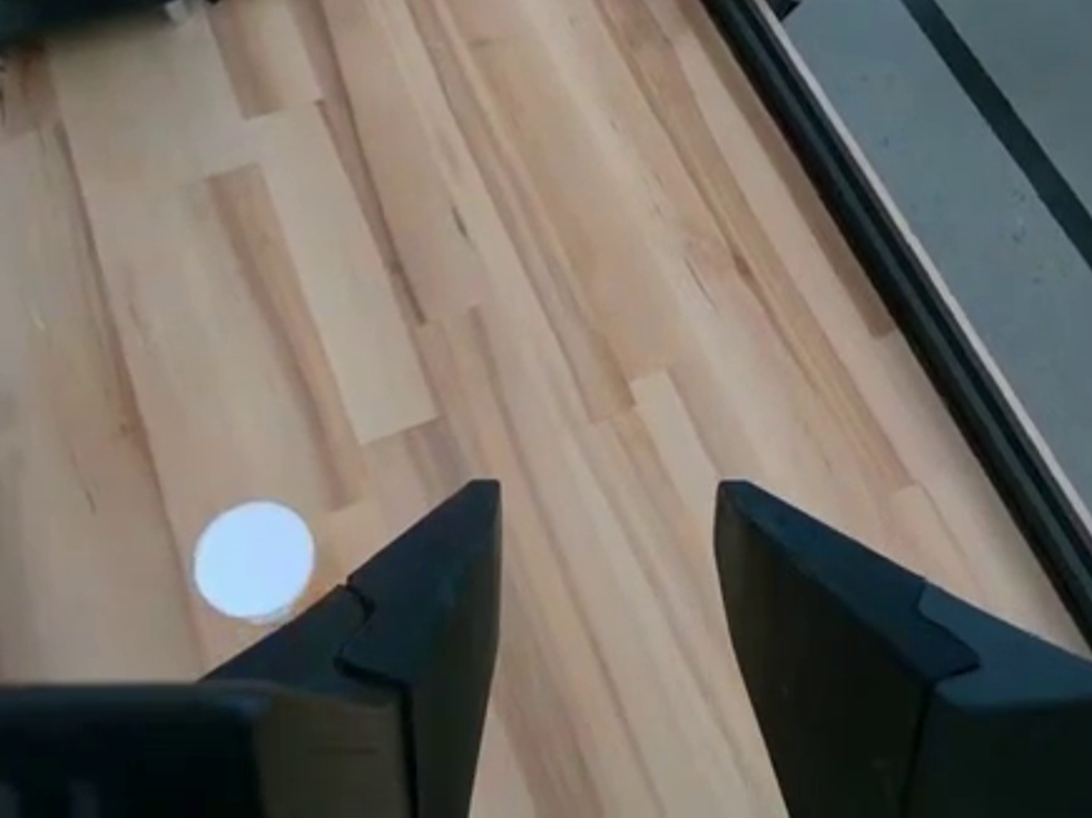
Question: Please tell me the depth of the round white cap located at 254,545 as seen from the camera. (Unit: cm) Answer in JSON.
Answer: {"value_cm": 30.9}

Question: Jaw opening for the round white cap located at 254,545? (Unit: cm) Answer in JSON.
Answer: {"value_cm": 4.3}

